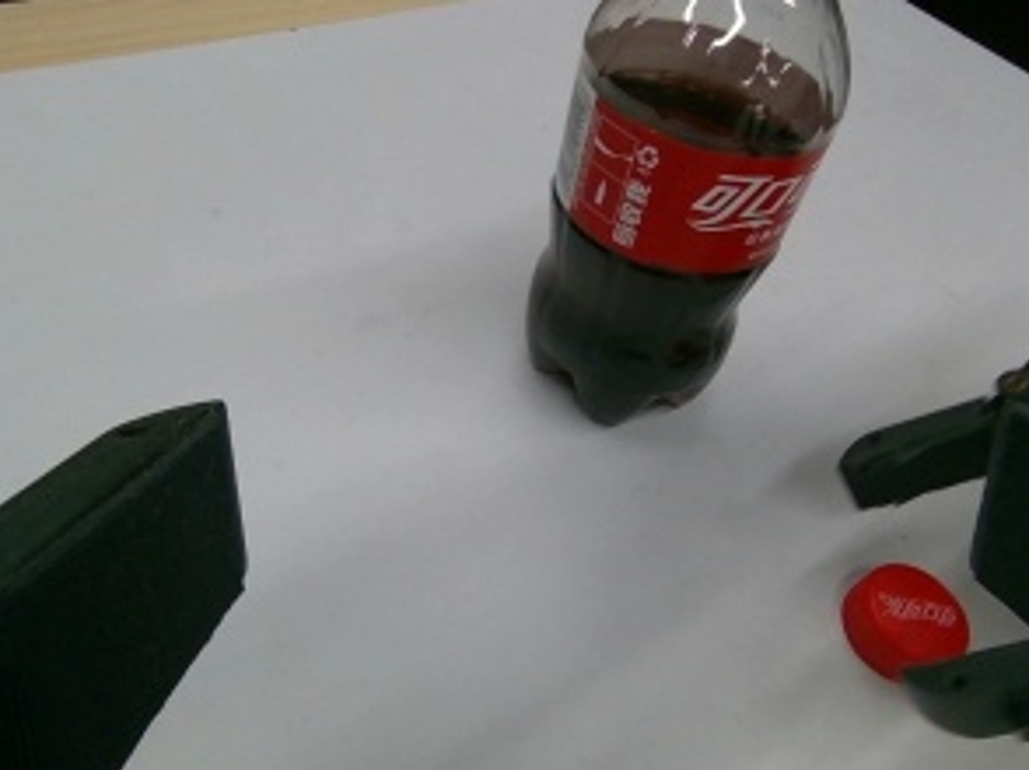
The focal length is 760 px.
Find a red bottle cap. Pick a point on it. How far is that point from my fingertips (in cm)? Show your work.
Where the fingertips would meet: at (621, 470), depth ≈ 11.4 cm
Red bottle cap: at (904, 617), depth ≈ 19.7 cm
Forward = object depth − fingertip depth = 19.7 − 11.4 = 8.3 cm
Right of the fingertips ≈ 8.1 cm
Down from the fingertips ≈ 4.4 cm
Distance = √(forward² + right² + down²) = √(8.3² + 8.1² + 4.4²) = 12.4 cm
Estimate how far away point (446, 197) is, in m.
0.29
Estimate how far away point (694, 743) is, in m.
0.18
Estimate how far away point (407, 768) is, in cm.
16.5
